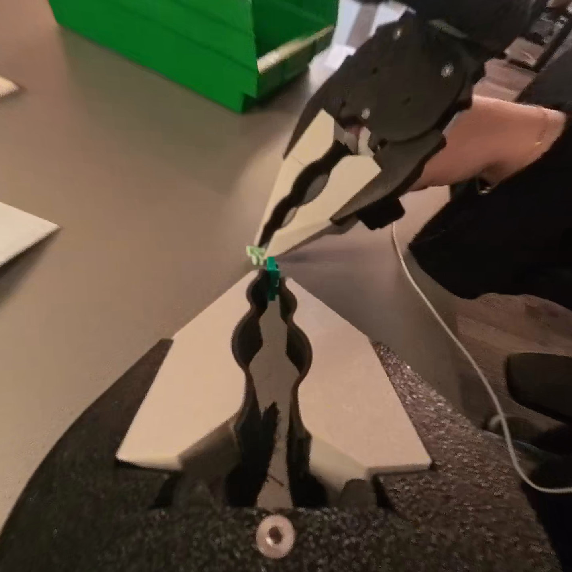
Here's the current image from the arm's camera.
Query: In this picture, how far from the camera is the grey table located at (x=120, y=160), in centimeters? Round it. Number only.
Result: 29
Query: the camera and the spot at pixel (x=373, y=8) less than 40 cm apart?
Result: no
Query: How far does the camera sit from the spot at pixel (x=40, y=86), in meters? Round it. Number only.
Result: 0.33
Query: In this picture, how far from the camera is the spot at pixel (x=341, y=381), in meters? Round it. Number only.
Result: 0.08
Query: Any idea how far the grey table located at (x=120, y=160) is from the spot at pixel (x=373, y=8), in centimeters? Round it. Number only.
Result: 87
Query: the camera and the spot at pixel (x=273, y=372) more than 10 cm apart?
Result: yes
